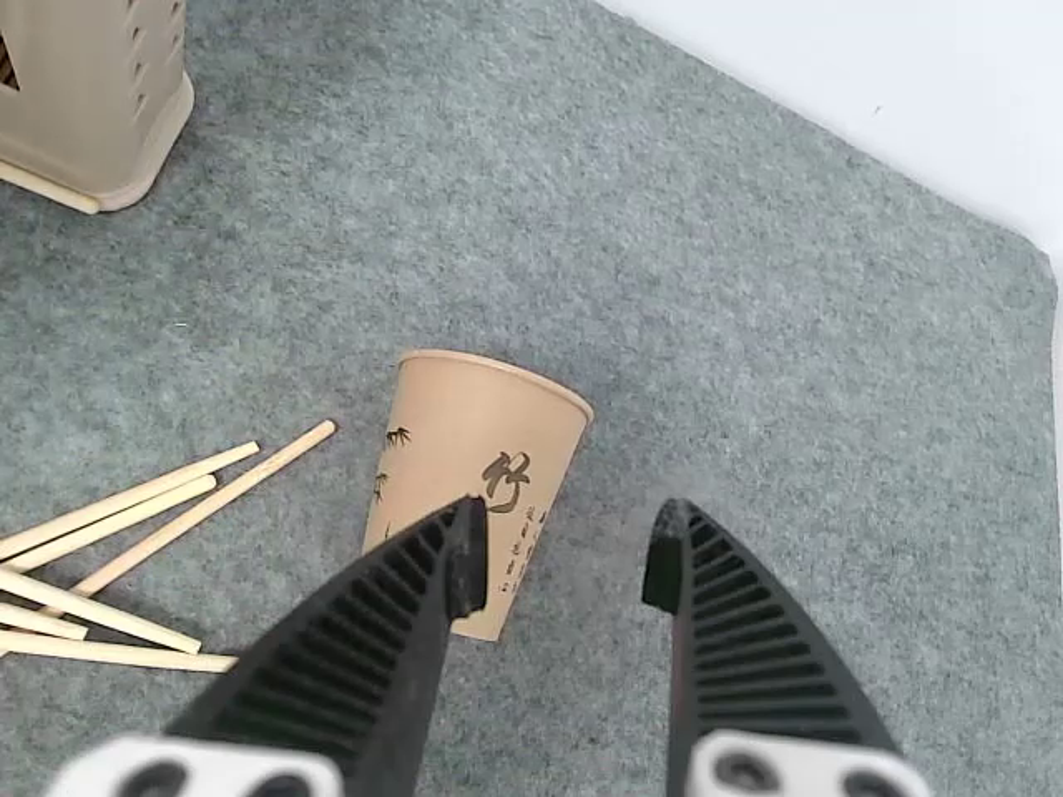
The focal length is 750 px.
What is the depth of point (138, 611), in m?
0.250
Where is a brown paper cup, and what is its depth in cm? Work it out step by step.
Pixel: (485, 427)
Edge pixels: (382, 455), (543, 523)
Size in pixels = √((543 - 382)² + (523 - 455)²) = 175 px
Actual size ≈ 6.0 cm
Depth = focal length × actual size / size in pixels = 750 × 6.0 / 175 = 25.7 cm
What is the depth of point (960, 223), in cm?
48.8
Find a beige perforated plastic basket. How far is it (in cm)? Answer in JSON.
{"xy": [93, 82], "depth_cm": 21.2}
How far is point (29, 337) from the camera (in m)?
0.255
